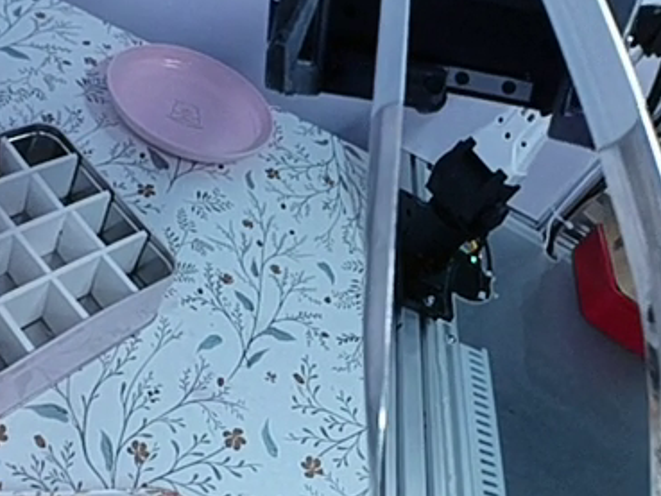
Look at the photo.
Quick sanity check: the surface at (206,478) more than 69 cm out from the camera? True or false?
False.

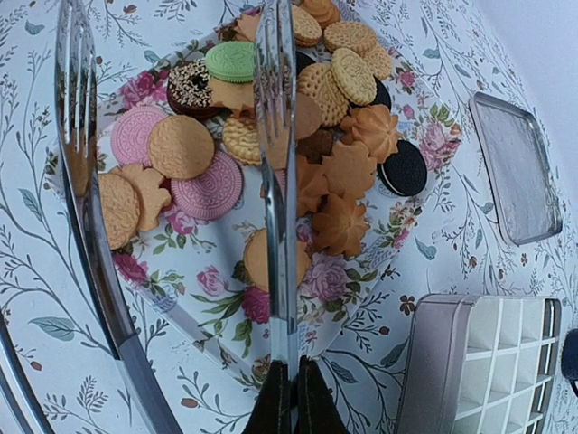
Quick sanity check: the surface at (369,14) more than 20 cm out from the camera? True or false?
True.

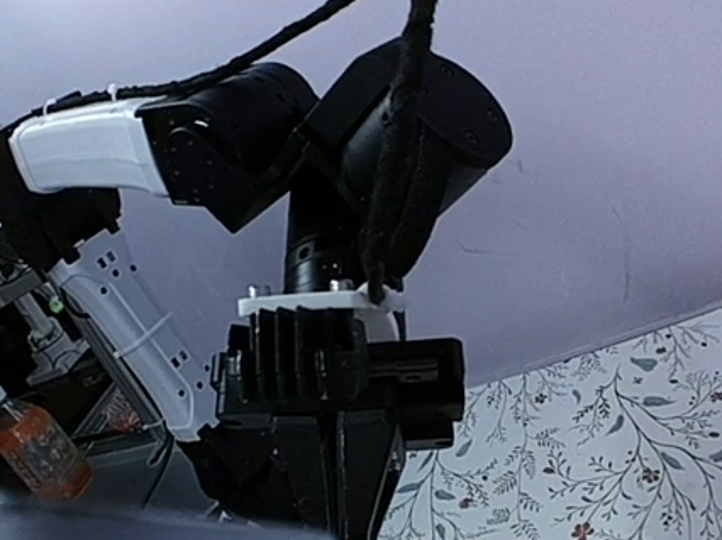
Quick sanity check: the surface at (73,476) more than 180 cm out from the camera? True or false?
False.

